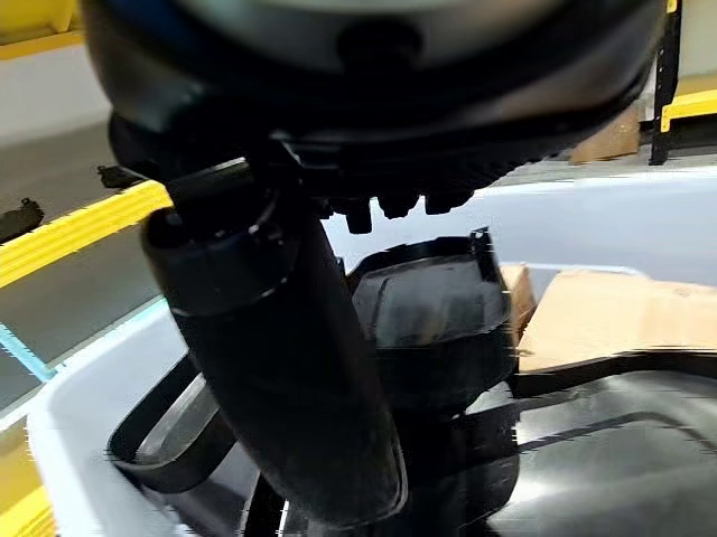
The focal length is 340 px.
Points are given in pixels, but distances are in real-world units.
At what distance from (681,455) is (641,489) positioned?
0.024 meters

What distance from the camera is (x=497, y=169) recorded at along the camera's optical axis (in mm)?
68

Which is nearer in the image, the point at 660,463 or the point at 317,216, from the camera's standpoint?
the point at 317,216

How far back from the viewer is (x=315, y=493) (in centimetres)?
8.3

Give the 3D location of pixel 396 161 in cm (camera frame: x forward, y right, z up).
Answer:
(6.0, 0.7, 2.1)

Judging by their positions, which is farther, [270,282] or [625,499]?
[625,499]

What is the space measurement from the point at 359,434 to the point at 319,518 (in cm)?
3.0

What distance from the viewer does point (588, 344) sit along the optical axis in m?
0.224

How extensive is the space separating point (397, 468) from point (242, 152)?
88mm

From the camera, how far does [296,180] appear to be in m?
0.062

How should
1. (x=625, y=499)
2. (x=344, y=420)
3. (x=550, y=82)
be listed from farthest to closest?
(x=625, y=499) > (x=344, y=420) > (x=550, y=82)

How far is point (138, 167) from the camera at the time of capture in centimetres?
6.2

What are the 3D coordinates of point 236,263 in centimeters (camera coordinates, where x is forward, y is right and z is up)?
(5.8, -2.0, 0.3)

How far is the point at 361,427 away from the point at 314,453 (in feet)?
0.039

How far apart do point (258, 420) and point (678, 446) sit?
16.4 centimetres

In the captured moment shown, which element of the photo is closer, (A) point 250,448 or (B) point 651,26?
(B) point 651,26

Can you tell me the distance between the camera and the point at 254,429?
2.87 inches

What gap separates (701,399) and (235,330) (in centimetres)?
19.6

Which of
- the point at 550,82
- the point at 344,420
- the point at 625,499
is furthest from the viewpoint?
the point at 625,499

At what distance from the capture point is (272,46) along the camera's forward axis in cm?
4.8

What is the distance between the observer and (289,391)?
0.227 feet

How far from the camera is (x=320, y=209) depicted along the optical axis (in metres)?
0.072

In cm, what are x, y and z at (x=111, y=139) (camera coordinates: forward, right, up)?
(6.2, -4.5, 2.6)
